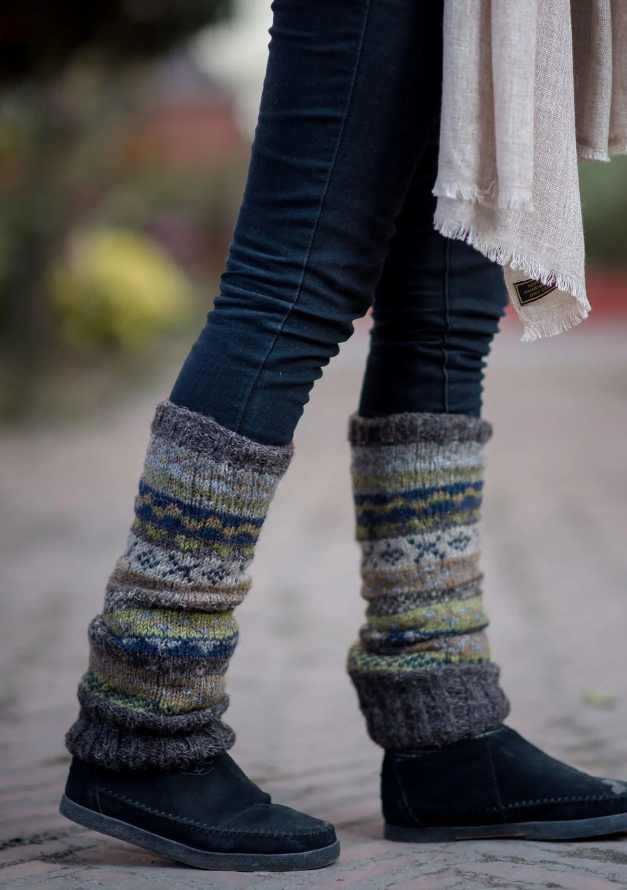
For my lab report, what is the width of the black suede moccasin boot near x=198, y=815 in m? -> 0.1 metres or so.
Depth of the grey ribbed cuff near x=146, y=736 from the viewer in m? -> 1.3 metres, roughly.
